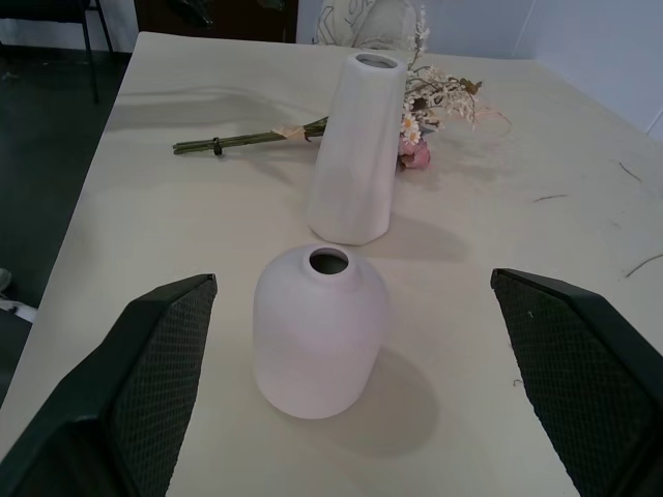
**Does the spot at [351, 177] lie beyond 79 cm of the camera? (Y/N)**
N

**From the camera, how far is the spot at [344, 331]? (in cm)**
19.3 cm

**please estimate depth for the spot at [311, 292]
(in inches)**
7.7 in

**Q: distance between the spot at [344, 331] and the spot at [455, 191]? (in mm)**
303 mm

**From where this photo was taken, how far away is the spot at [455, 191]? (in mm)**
445 mm

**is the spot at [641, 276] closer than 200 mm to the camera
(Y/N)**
N

